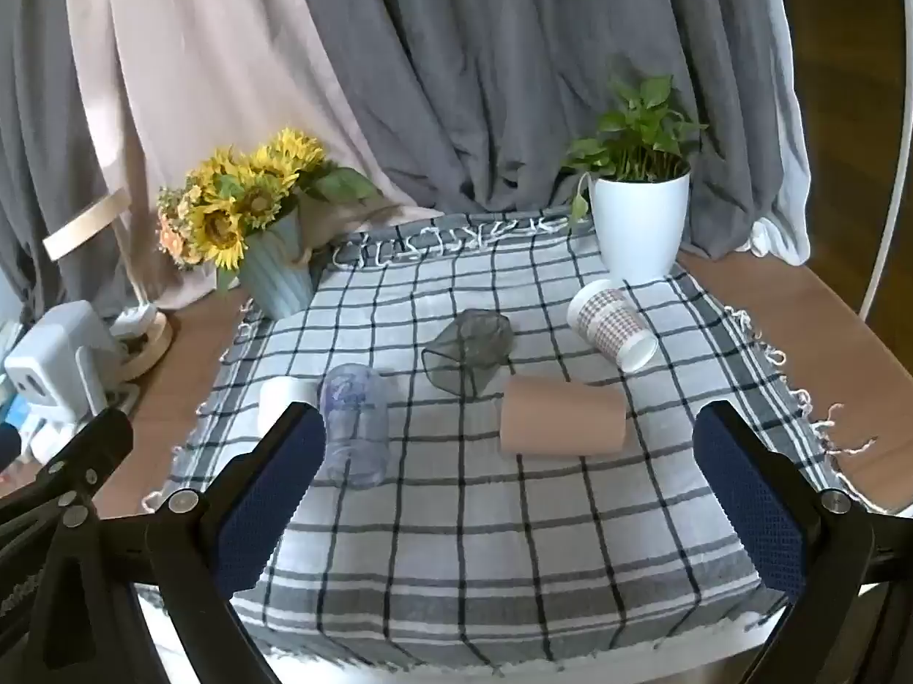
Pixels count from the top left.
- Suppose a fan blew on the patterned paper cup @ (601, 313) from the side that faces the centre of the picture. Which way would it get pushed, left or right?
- right
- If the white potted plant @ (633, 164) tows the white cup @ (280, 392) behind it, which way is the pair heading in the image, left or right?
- right
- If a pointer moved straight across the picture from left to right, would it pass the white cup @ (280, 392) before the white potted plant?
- yes
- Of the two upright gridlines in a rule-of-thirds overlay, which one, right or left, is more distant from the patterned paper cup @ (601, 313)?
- left
